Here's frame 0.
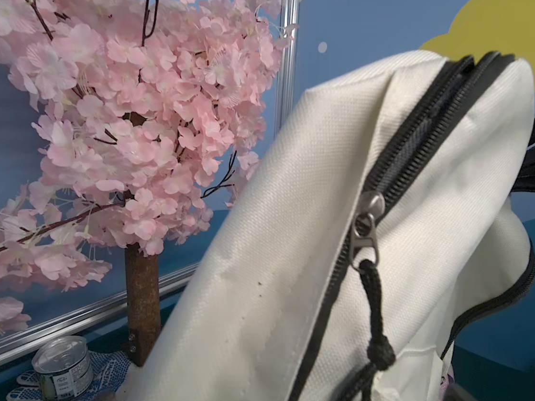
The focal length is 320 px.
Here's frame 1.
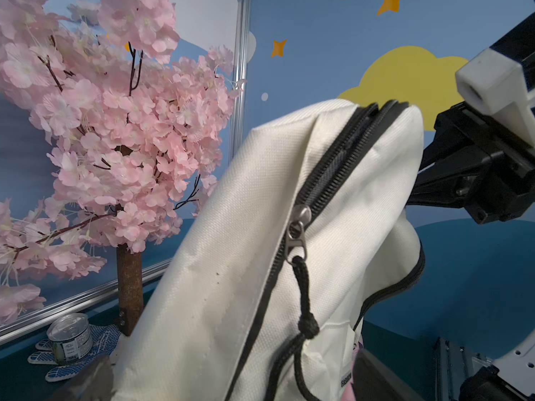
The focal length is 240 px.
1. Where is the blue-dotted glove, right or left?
left
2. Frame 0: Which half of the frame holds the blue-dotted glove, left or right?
left
